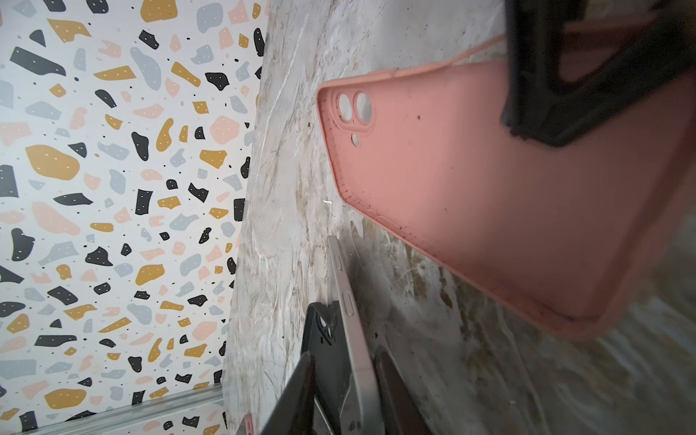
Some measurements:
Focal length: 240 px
### Teleop check: in the wrist view, should I jog up or down to line up with the pink case at (x=552, y=225), and how far in cm?
Up: 5.4 centimeters

### Which way should I jog the tool to line it up with the pink case at (x=552, y=225), left or right?
Right

